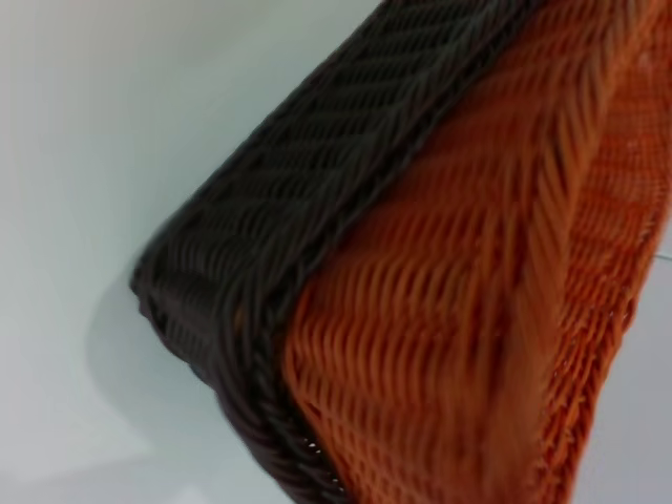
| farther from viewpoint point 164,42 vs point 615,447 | point 615,447 |
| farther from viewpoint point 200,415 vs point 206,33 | point 200,415 |
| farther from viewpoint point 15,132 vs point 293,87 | point 293,87 |
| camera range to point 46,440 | 0.256 metres |
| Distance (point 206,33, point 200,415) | 0.178 metres |
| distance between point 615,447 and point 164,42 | 0.500 metres |
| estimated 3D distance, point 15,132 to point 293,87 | 0.130 metres |
